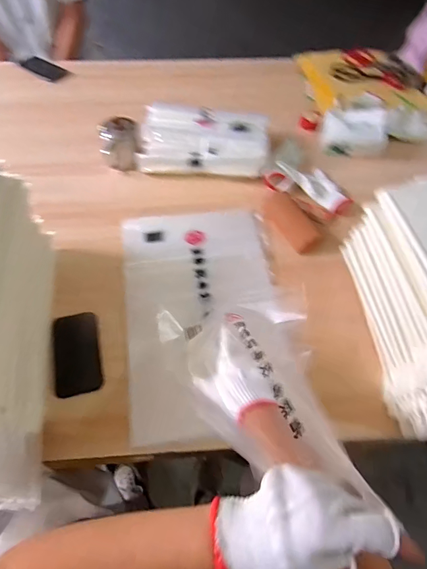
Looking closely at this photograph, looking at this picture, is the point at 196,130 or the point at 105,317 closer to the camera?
the point at 105,317

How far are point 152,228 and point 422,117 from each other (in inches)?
31.11

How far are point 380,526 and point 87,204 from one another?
0.833 metres

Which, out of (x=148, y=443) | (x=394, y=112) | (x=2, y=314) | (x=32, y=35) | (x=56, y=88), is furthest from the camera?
(x=32, y=35)

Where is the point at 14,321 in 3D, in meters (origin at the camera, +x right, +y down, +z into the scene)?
(-0.275, 0.051, 0.533)

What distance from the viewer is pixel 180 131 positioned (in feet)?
2.976

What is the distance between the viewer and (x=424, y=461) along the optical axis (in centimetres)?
139.5

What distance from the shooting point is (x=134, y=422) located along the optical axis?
2.012 feet

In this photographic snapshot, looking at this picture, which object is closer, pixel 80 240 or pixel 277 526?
pixel 277 526

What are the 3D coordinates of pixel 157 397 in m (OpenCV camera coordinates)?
(-0.091, 0.182, 0.618)

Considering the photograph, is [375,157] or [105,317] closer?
[105,317]

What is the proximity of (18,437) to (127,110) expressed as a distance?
38.10 inches

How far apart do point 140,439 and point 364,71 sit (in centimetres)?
116.1

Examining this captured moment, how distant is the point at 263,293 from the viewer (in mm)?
722

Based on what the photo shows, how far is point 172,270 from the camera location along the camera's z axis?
78.0cm

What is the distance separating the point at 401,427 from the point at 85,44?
5.182 feet

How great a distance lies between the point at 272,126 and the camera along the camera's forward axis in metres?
1.007

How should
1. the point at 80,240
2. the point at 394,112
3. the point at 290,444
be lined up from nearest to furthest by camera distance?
the point at 290,444, the point at 80,240, the point at 394,112

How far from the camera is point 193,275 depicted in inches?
30.40

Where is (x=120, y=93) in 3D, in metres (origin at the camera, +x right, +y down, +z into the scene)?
(-0.284, -0.581, 1.172)

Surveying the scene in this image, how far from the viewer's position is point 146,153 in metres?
0.904

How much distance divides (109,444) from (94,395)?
0.083 meters

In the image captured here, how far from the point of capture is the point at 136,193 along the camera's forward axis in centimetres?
91.8
